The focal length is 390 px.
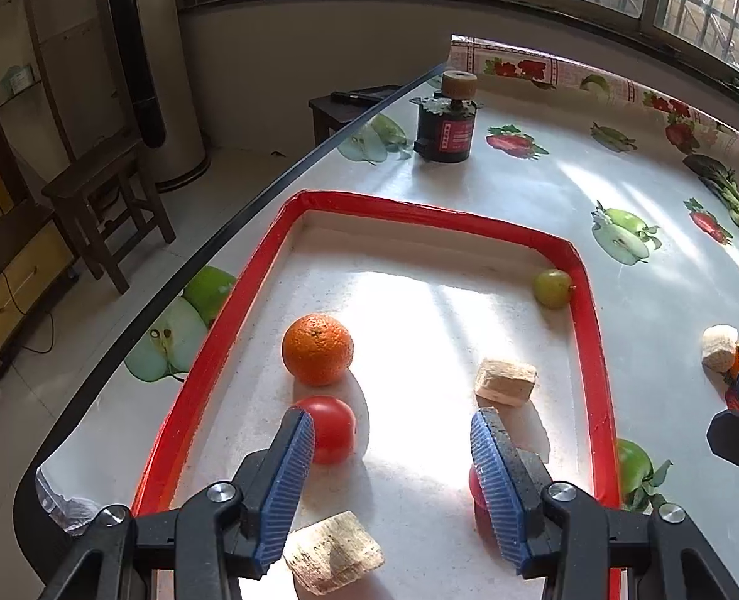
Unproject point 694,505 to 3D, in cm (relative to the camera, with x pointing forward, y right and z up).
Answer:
(14.6, 19.4, -12.2)

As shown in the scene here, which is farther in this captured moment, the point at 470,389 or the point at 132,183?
the point at 132,183

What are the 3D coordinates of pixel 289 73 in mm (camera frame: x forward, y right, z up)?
(1479, -364, 1003)

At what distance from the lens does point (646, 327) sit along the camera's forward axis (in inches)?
9.24

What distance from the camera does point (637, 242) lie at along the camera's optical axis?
0.298 metres

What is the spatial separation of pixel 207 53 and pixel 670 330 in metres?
2.048

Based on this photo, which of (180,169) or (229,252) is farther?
(180,169)

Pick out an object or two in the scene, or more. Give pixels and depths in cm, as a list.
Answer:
- green grape-like fruit [552, 287]: 23.2 cm
- black-and-red motor-like cylinder [445, 122]: 33.8 cm
- red-rimmed white tray [593, 345]: 19.4 cm
- stool [96, 169]: 103.9 cm

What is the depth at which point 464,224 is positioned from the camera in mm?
261

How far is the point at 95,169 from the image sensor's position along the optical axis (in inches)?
41.11

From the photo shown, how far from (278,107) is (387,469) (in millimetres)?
1824

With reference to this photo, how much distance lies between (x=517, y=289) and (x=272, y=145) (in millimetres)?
1861

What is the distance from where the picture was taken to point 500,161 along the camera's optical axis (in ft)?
1.240

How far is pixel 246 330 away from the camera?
22.1cm

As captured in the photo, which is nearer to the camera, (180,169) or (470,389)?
(470,389)

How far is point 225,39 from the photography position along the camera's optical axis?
1428 millimetres

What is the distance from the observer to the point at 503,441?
0.093 m

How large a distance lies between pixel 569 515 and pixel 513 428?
5.10 inches
